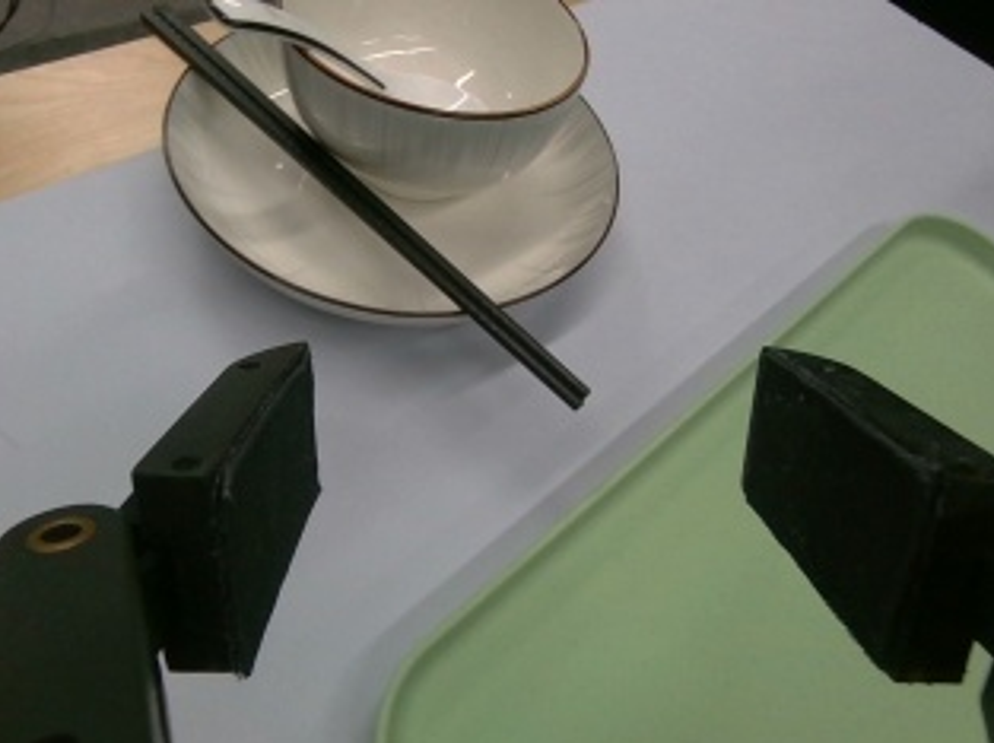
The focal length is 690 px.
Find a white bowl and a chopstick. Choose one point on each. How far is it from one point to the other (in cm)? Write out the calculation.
White bowl: pixel (481, 61), depth ≈ 29.4 cm
Chopstick: pixel (176, 36), depth ≈ 27.5 cm
Gap across the image ≈ 12.3 cm
Depth gap = 29.4 - 27.5 = 1.9 cm
Straight-line distance = √(gap across the image² + depth gap²) = √(12.3² + 1.9²) = 12.4 cm
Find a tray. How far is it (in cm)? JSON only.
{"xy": [652, 646], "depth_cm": 21.3}
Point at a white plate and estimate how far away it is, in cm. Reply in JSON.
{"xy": [516, 233], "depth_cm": 29.1}
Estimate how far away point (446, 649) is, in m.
0.20
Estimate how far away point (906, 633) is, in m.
0.07
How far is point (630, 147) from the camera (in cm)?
35.2
